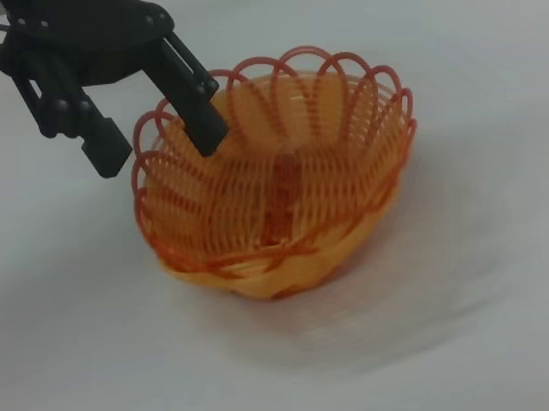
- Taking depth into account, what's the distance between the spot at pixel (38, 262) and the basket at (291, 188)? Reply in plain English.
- Estimated: 138 mm.
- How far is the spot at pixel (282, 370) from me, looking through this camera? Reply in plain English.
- Roughly 327 mm.
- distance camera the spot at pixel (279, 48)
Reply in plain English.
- About 599 mm from the camera.
